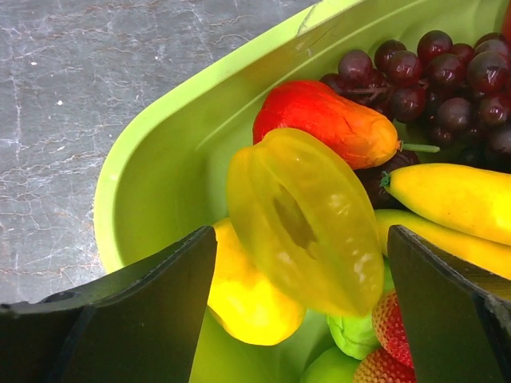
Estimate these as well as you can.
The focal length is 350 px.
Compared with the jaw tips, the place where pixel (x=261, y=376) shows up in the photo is lower.
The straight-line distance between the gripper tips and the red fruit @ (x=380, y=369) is 78 millimeters.
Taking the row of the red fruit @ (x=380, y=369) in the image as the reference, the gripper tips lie above it.
